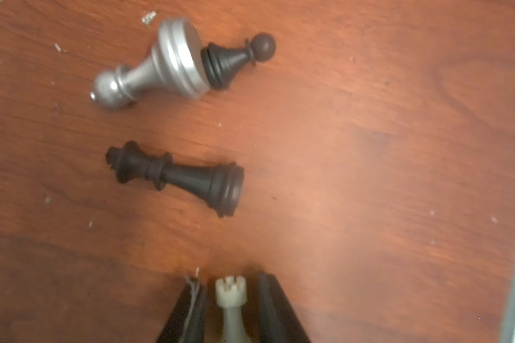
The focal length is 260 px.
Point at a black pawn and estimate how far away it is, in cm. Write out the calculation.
Location: (234, 57)
Opposite edges: (204, 69), (272, 55)
Size in the image = sqrt((272 - 204)**2 + (69 - 55)**2) = 69 px
Real size ~ 2.5 cm
Depth = focal length * real size / size in the image = 260 * 2.5 / 69 = 9.4 cm
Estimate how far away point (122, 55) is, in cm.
10.0
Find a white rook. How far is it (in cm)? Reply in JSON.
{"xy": [231, 294], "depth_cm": 9.1}
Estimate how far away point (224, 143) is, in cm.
10.0
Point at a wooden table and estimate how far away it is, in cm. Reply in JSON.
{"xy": [391, 99], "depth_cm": 10.0}
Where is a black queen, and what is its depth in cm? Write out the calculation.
Location: (177, 178)
Opposite edges: (108, 164), (241, 192)
Size in the image = sqrt((241 - 108)**2 + (192 - 164)**2) = 136 px
Real size ~ 5.0 cm
Depth = focal length * real size / size in the image = 260 * 5.0 / 136 = 9.6 cm
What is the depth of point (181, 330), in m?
0.07
